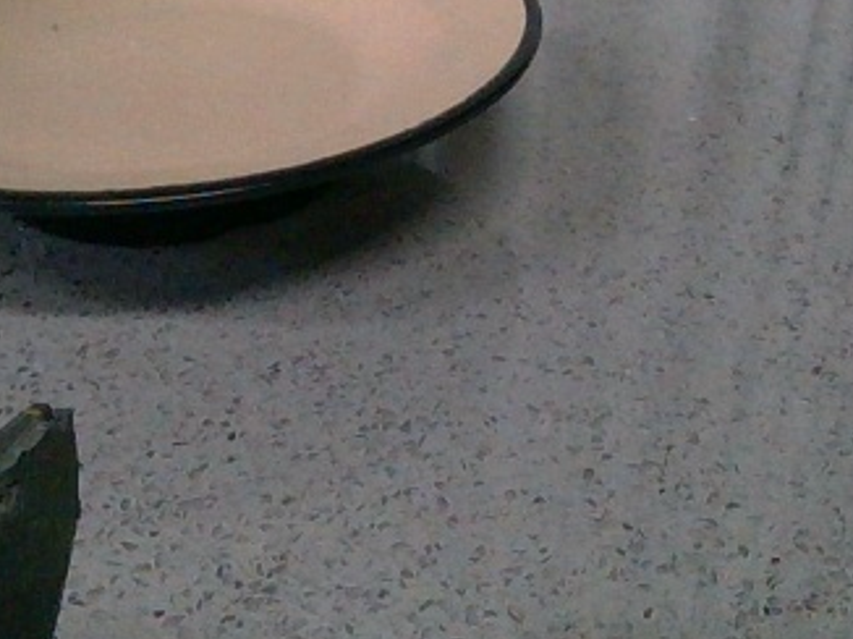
How far across, left or right, is the plate at x=150, y=58 from the jaws? [m]
Answer:
0.091 left
Looking down the gripper's axis, how far ahead of the tips is the plate at x=150, y=58? [m]
Answer:
0.252
